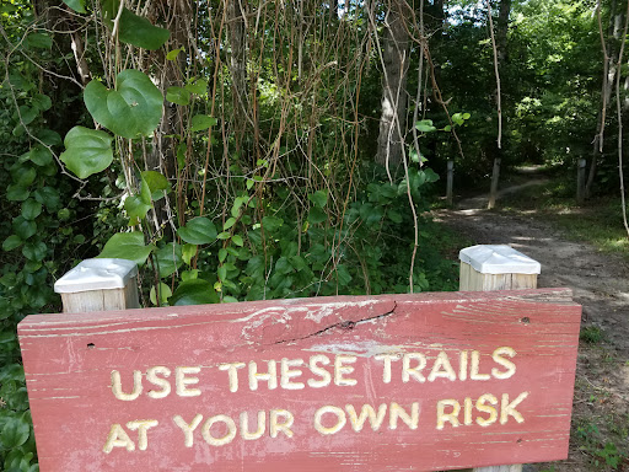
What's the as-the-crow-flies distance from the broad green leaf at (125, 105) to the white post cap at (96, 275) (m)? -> 0.210 meters
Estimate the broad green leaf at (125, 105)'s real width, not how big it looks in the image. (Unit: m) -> 0.093 meters
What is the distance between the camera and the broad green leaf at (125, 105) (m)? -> 0.869 meters
